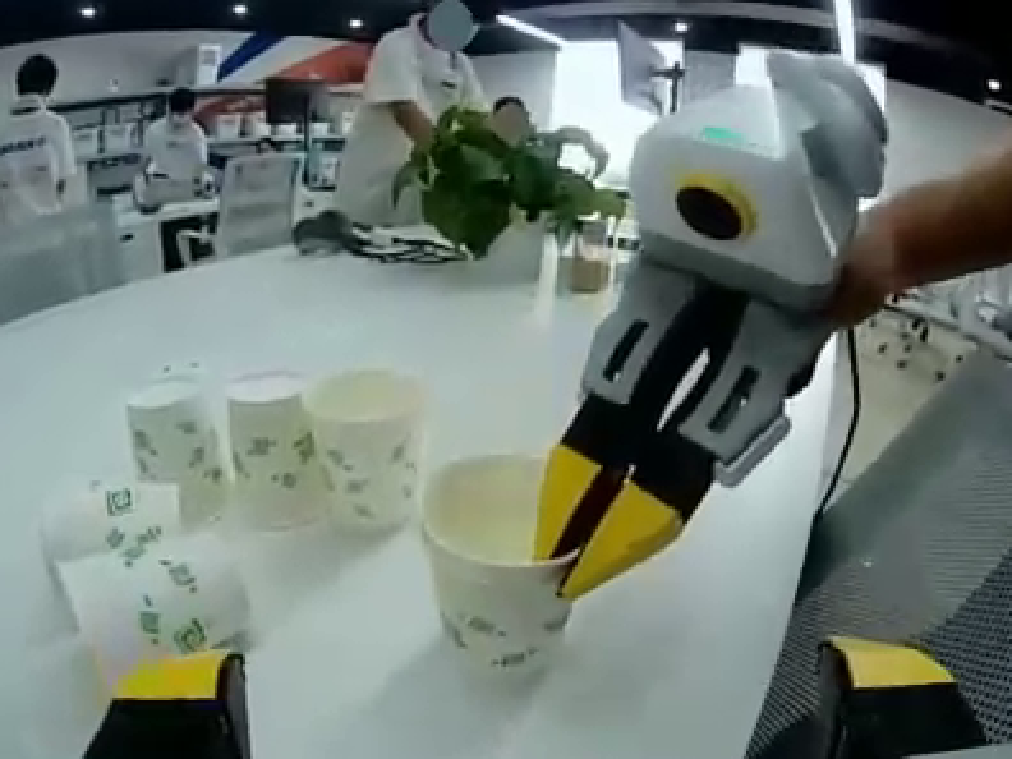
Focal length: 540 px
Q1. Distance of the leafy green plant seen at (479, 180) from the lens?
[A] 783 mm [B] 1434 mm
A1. A

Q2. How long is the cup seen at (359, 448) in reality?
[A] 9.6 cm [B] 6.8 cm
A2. A

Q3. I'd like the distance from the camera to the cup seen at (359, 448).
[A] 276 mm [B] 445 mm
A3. A

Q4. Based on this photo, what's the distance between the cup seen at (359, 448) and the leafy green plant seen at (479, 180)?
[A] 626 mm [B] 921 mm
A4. A

